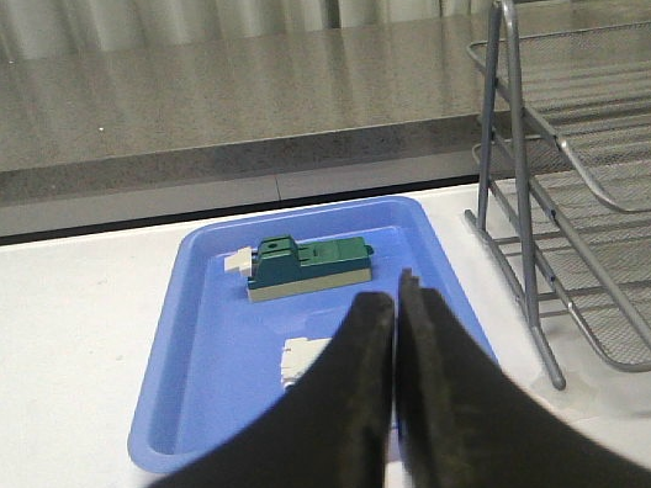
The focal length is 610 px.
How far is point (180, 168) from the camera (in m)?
0.690
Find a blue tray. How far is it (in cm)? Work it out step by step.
Location: (212, 374)
Edge pixels: (148, 363), (444, 255)
Span in the image = √((444 - 148)² + (363 - 255)²) = 315 px
Physical span ≈ 26.4 cm
Distance from the camera = focal length × physical span / span in the image = 610 × 26.4 / 315 = 51.1 cm
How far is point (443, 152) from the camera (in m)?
0.727
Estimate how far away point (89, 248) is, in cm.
68.6
